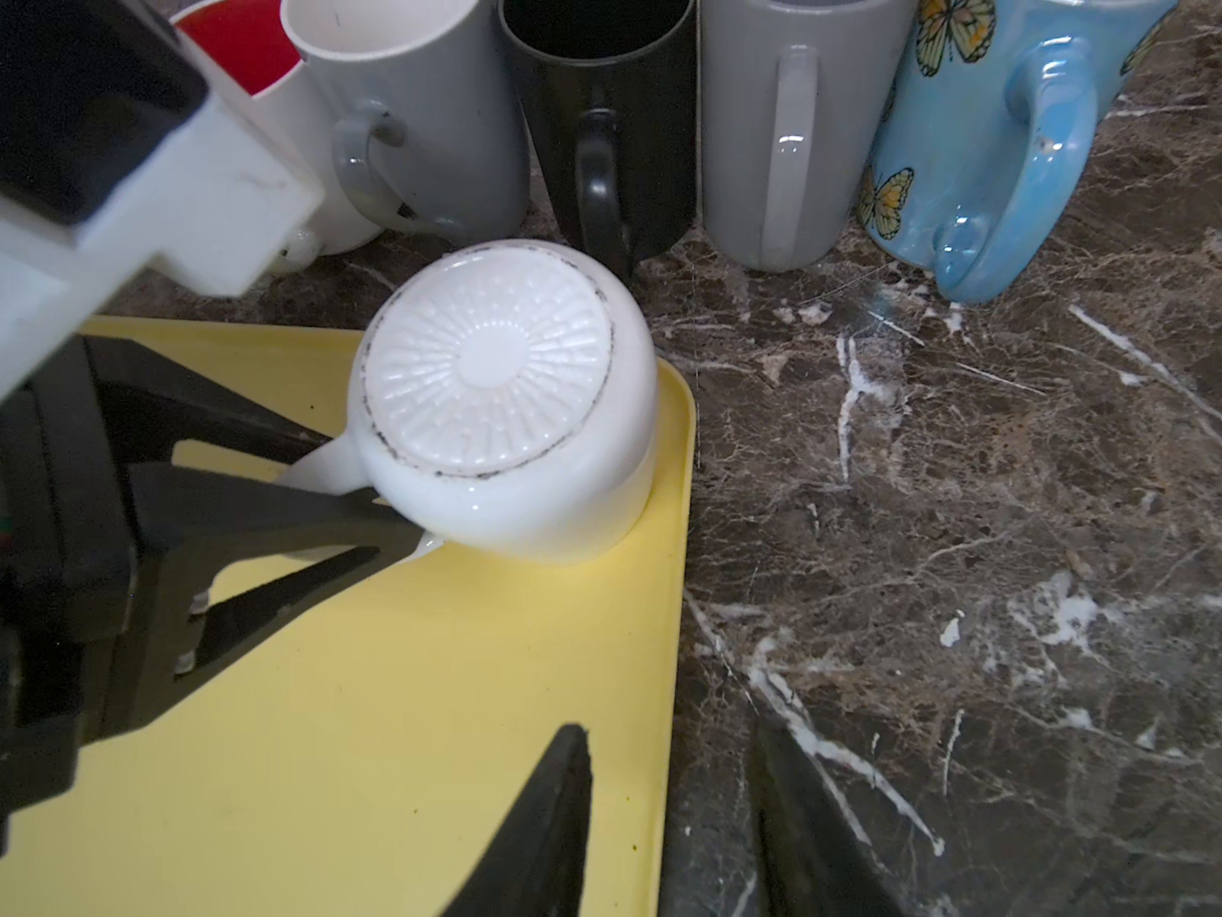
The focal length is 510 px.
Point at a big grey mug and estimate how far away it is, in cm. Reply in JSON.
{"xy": [801, 62], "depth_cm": 17.0}
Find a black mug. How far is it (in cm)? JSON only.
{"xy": [607, 131], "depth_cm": 19.9}
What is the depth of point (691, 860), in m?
0.17
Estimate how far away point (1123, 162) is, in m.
0.28
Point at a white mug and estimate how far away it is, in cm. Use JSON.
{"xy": [500, 399], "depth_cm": 14.2}
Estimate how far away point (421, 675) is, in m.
0.20
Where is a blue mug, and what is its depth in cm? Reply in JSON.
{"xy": [1010, 78], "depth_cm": 17.6}
